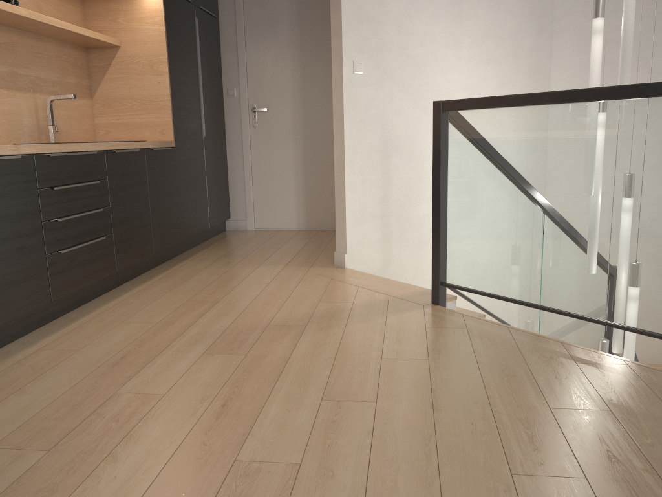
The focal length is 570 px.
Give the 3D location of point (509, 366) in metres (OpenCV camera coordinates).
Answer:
(0.66, 0.44, 2.11)

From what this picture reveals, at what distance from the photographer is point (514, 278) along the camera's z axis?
8.31 ft

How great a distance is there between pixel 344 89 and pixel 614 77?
8.65ft

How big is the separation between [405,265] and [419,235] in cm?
24

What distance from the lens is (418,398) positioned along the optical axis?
1873mm

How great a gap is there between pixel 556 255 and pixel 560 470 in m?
1.10

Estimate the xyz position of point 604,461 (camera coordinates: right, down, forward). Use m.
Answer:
(0.71, 0.55, 1.49)

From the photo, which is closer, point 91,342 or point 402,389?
point 402,389

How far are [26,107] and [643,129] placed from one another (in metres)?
3.28

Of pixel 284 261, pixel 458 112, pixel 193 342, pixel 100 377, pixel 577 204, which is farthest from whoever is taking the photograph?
pixel 284 261

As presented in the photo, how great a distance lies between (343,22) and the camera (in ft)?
11.4

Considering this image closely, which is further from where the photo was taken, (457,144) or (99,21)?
(99,21)

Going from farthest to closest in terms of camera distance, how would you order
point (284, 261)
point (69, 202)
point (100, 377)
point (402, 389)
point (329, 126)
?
1. point (329, 126)
2. point (284, 261)
3. point (69, 202)
4. point (100, 377)
5. point (402, 389)

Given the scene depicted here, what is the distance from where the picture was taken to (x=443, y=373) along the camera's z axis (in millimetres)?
2071

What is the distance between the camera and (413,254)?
4.13 meters

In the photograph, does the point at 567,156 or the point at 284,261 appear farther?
the point at 284,261

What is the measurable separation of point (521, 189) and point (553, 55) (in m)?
2.94

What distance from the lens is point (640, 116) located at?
79.6 inches

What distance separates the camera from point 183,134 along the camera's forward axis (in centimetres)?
430

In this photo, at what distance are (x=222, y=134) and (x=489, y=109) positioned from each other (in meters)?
3.20

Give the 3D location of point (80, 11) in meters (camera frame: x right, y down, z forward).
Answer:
(-1.75, -1.65, 4.00)

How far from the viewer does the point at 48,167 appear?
2.69 meters

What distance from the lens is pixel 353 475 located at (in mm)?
1457
